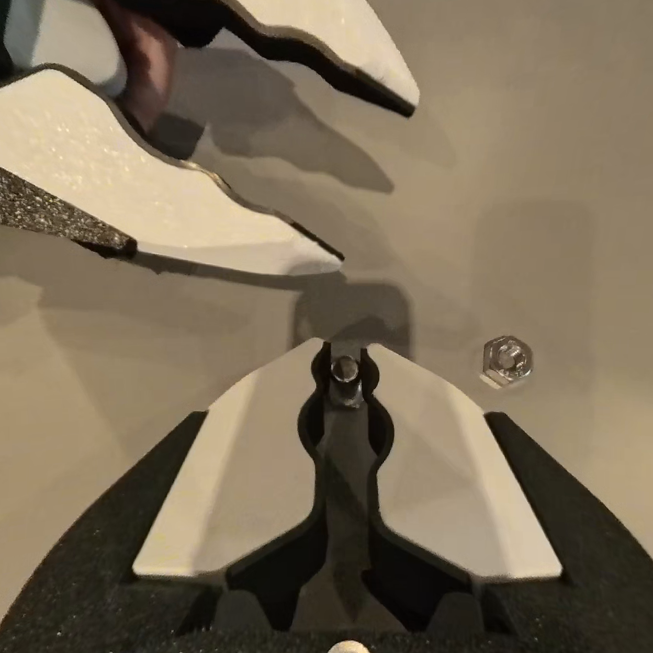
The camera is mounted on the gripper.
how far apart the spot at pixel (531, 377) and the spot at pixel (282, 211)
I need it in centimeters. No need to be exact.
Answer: 13 cm
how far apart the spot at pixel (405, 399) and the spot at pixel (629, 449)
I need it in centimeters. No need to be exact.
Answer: 12 cm
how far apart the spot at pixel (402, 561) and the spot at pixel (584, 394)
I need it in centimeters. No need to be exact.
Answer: 13 cm
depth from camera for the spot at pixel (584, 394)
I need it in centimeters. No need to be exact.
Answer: 16 cm
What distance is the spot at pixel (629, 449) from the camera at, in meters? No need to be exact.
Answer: 0.15 m
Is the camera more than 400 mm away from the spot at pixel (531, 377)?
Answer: nope
